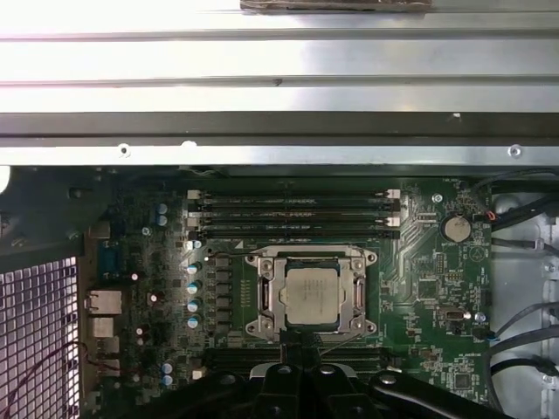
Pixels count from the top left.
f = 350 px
1. Length of the straight line joining the cpu near column 307, row 296 and the metal-framed socket near column 263, row 292?
Options: 2.1 centimeters | 0.7 centimeters | 1.2 centimeters | 3.5 centimeters
3.5 centimeters
2. How much distance separates the camera from the point at column 545, row 228?
Options: 60.4 centimeters | 29.2 centimeters
29.2 centimeters
3. Now determine: the cpu near column 307, row 296 or the point at column 530, row 134, which is farther from the camera?
Options: the cpu near column 307, row 296 | the point at column 530, row 134
the cpu near column 307, row 296
4. Estimate depth: the metal-framed socket near column 263, row 292.
Options: 27.4 centimeters | 56.8 centimeters
27.4 centimeters
5. Please estimate how far the point at column 175, row 140 lies from the point at column 530, row 134.
Options: 20.2 centimeters | 12.7 centimeters
12.7 centimeters
6. Depth-wise, which is further back, the point at column 307, row 63 or the point at column 175, row 140?
Options: the point at column 175, row 140 | the point at column 307, row 63
the point at column 307, row 63
7. what depth is the point at column 87, row 71 at
Options: 8.1 centimeters | 29.8 centimeters | 15.6 centimeters | 4.3 centimeters
29.8 centimeters
8. How far does the camera sit from the point at column 297, row 272?
Options: 13.7 centimeters | 26.8 centimeters
26.8 centimeters
